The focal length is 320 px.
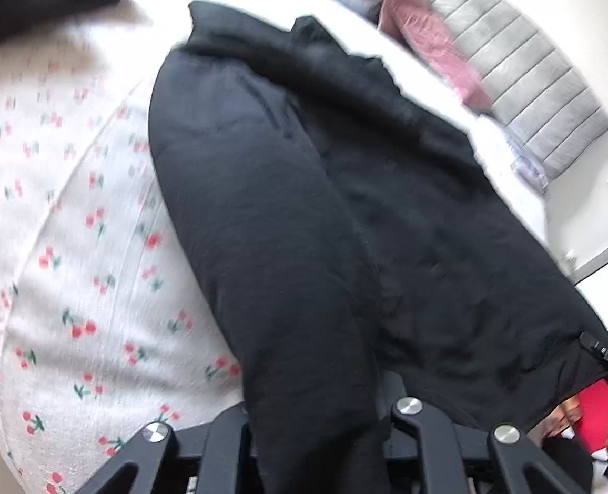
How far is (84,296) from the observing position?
0.446 ft

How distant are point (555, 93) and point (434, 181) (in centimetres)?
159.2

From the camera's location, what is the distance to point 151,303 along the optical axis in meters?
0.154

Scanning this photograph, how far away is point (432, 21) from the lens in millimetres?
1236

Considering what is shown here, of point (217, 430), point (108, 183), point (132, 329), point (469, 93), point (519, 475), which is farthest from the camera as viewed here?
point (469, 93)

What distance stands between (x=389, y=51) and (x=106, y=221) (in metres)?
1.237

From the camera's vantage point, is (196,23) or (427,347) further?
(196,23)

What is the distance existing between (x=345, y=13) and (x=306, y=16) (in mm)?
882

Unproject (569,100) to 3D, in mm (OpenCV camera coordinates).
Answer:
(1410, -844, 1178)

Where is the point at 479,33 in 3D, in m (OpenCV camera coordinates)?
(0.932, -1.214, 1.313)

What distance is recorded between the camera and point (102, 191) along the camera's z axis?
0.176 metres

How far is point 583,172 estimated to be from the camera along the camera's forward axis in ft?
4.310

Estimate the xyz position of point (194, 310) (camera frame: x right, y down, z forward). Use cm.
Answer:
(-5.8, 3.3, 16.3)

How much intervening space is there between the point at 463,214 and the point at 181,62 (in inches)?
15.29

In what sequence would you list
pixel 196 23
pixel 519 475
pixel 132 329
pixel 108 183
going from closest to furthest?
pixel 519 475 < pixel 132 329 < pixel 108 183 < pixel 196 23

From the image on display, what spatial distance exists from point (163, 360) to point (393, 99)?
44.8cm

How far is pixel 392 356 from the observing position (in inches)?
8.33

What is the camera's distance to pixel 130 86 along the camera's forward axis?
0.245m

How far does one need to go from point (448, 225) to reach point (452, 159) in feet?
0.525

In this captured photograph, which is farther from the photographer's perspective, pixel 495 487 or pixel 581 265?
pixel 581 265

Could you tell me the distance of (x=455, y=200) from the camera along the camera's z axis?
42.6 cm

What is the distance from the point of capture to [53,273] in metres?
0.132

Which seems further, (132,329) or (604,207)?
(604,207)
